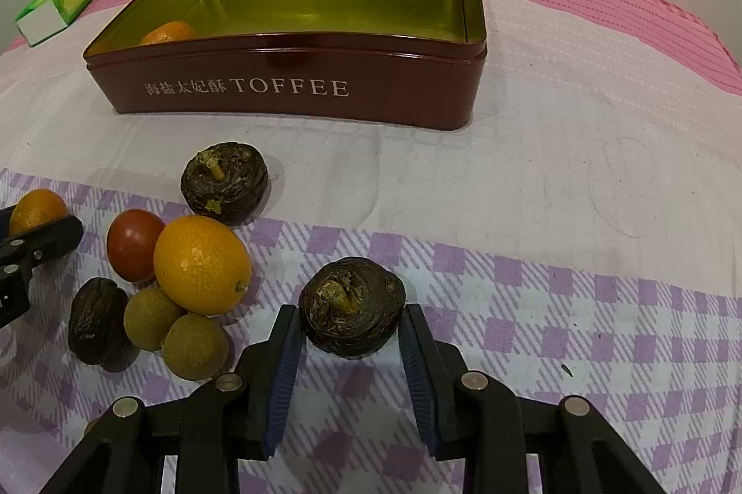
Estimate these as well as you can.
[request] From the camera's view, the dark wrinkled round fruit seen at (351, 304) is not on which side of the tomato seen at (134, 243): left or right?
[reply] left
[request] Starting your eye at the smooth orange fruit seen at (201, 264) in the image and moving it to the dark wrinkled round fruit seen at (351, 304), does your gaze move right or left?
[reply] right
